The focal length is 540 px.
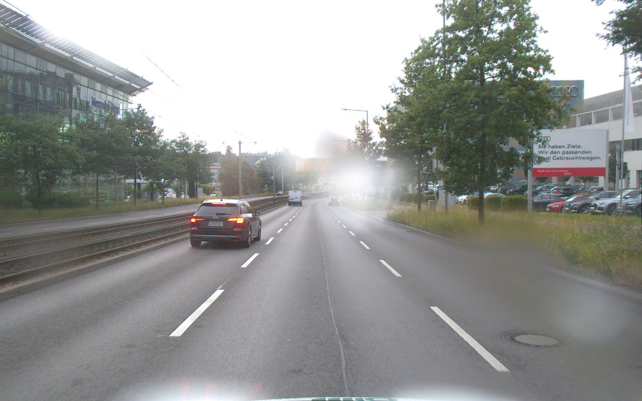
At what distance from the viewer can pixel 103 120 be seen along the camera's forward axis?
56.2 meters

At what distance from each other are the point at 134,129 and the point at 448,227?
52.5 metres

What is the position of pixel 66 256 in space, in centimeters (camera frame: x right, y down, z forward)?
(-717, 154, 1488)

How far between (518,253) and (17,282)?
11372 mm

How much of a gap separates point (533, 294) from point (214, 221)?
8.97m

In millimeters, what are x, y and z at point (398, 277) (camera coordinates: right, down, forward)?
(1400, 1486, 10484)

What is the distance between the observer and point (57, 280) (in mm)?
9365

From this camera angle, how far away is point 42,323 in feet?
21.2

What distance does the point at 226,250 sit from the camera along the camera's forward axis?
15.5 m

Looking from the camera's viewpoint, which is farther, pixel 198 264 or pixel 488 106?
pixel 488 106

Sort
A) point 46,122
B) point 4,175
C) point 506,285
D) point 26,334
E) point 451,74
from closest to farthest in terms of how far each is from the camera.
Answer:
point 26,334, point 506,285, point 451,74, point 4,175, point 46,122

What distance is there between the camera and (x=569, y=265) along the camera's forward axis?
1108 centimetres

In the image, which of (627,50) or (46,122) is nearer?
(627,50)

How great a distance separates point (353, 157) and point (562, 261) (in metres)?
59.4

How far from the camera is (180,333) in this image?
19.9 ft

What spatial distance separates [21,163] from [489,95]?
37.1m

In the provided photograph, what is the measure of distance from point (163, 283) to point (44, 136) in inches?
1537

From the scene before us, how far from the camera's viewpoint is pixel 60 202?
6016 centimetres

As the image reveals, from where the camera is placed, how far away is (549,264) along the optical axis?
1180cm

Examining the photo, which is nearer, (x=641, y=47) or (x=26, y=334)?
(x=26, y=334)

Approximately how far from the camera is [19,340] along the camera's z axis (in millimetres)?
5757

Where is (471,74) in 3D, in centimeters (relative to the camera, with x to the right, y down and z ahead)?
(574, -461, 2128)

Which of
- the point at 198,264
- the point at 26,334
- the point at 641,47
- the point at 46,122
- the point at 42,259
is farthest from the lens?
the point at 46,122
